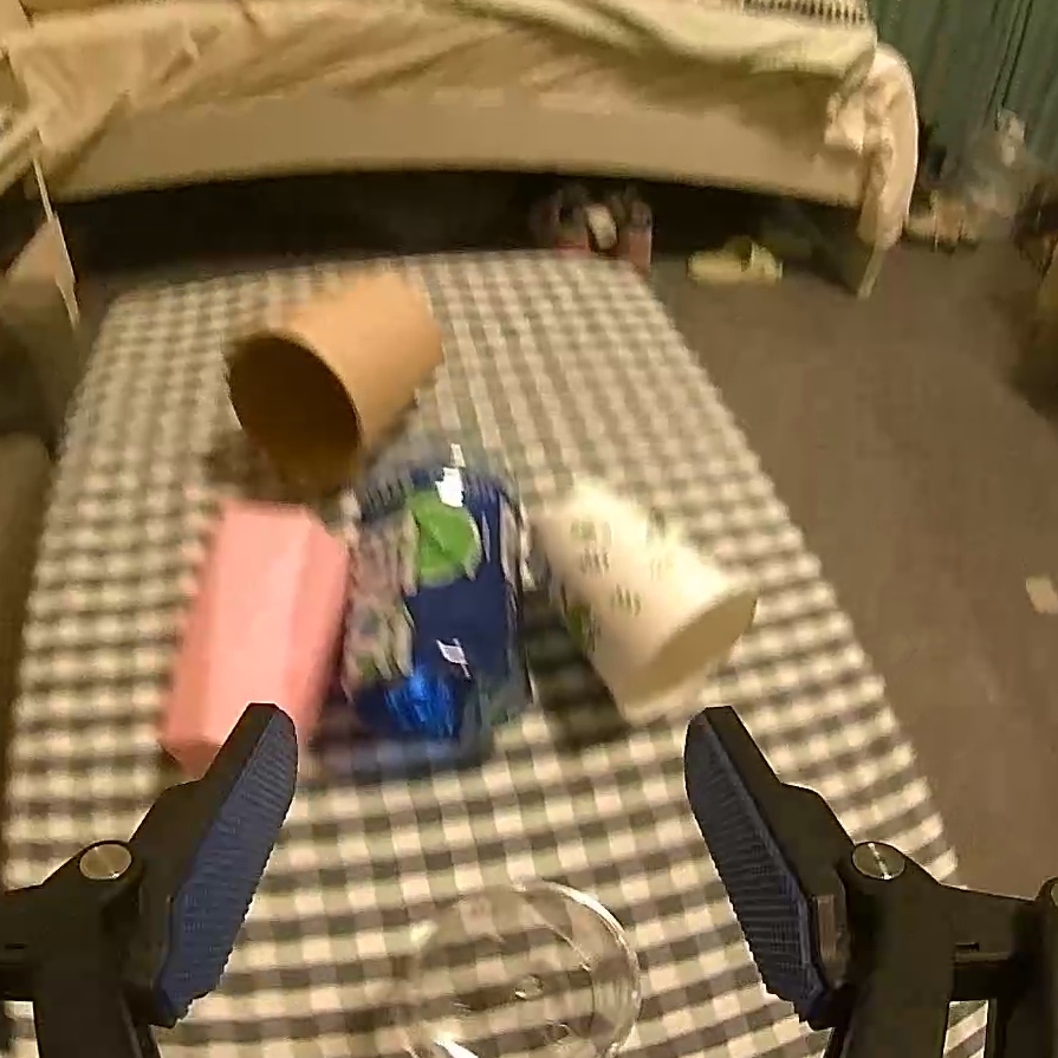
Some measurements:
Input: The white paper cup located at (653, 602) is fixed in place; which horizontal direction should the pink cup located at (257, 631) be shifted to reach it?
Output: right
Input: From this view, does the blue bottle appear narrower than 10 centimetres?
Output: Yes
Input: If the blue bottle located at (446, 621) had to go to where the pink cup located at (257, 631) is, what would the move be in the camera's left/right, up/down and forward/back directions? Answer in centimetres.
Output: 6.9 left / 0.5 down / 0.3 forward
